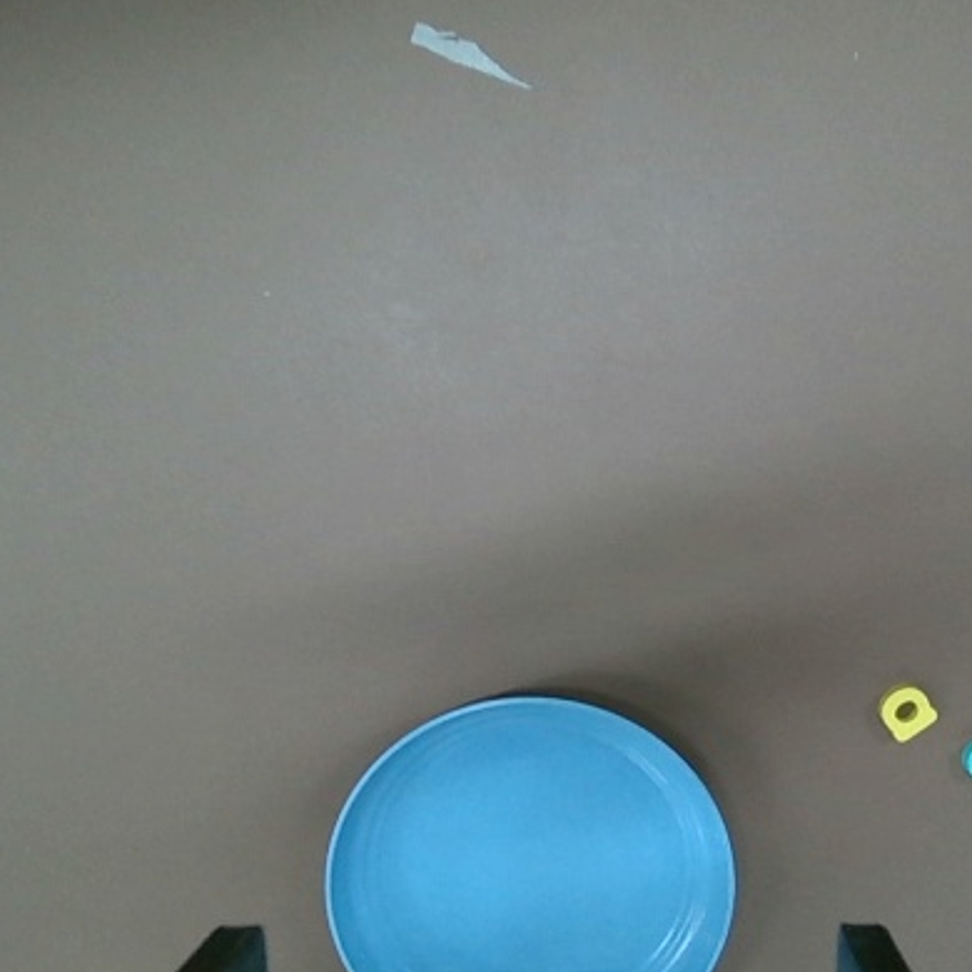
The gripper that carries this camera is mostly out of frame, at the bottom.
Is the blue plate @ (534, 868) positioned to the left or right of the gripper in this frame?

left

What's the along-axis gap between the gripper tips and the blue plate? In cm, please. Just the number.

31.2

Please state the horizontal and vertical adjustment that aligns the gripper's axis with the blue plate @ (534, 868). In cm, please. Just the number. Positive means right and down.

[-3.1, 10.9]

